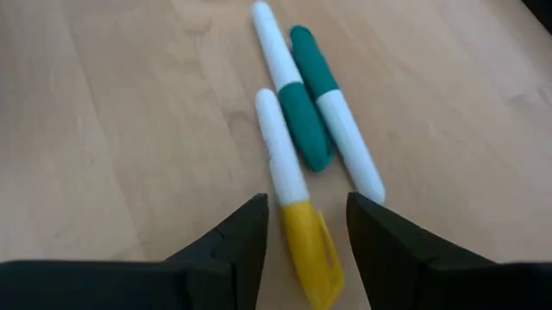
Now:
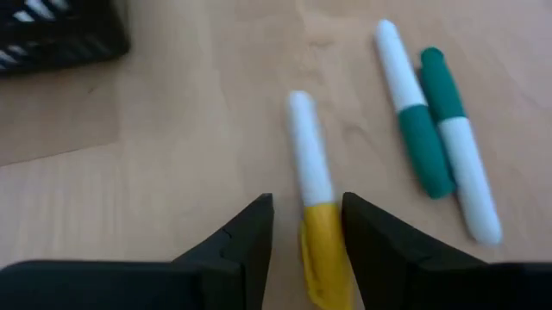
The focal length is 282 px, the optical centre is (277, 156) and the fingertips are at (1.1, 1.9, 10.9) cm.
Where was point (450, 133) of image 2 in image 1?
[328, 107]
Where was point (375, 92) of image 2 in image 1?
[257, 75]
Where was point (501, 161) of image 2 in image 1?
[377, 126]
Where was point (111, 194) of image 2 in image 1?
out of view
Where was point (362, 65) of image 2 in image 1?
[242, 49]
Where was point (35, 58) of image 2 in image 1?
out of view
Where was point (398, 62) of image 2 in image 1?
[275, 42]
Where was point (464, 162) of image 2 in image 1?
[342, 132]
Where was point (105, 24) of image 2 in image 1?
out of view
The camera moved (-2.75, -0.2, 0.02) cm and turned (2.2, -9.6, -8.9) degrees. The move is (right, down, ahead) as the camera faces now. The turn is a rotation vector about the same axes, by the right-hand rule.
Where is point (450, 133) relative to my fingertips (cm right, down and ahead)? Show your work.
Match in image 1: (328, 107)
Lens distortion: small
Corrected for the turn = (328, 107) rotated by (-2.2, 9.6, 8.9) degrees = (385, 129)
Disparity in x = 385 − 450 = -65 px
Pixels from centre = 385 − 277 = 108 px
Depth = (focal length × move right − pixels from centre × move ahead) ÷ disparity = (282 × (-2.75) − 108 × 0.02) ÷ (-65) = (-775.5 − 2.16) ÷ (-65) = -777.66 ÷ (-65) = 12.0 cm
Right of the camera = (x − centre x) × depth ÷ focal length = (450 − 277) × 12.0 ÷ 282 = 7.4 cm
Down from the camera = (y − centre y) × depth ÷ focal length = (133 − 156) × 12.0 ÷ 282 = -1.0 cm
From the fingertips = (right, down, depth) − fingertips = (7.4, -1.0, 12.0) − (1.1, 1.9, 10.9) = (6.3, -2.9, 1.1) cm
Between the fingers? no
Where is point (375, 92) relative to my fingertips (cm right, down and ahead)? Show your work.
Match in image 1: (257, 75)
Lens distortion: small
Corrected for the turn = (257, 75) rotated by (-2.2, 9.6, 8.9) degrees = (316, 88)
Disparity in x = 316 − 375 = -59 px
Pixels from centre = 316 − 277 = 39 px
Depth = (focal length × move right − pixels from centre × move ahead) ÷ disparity = (282 × (-2.75) − 39 × 0.02) ÷ (-59) = (-775.5 − 0.78) ÷ (-59) = -776.28 ÷ (-59) = 13.2 cm
Right of the camera = (x − centre x) × depth ÷ focal length = (375 − 277) × 13.2 ÷ 282 = 4.6 cm
Down from the camera = (y − centre y) × depth ÷ focal length = (92 − 156) × 13.2 ÷ 282 = -3.0 cm
From the fingertips = (right, down, depth) − fingertips = (4.6, -3.0, 13.2) − (1.1, 1.9, 10.9) = (3.5, -4.9, 2.3) cm
Between the fingers? no
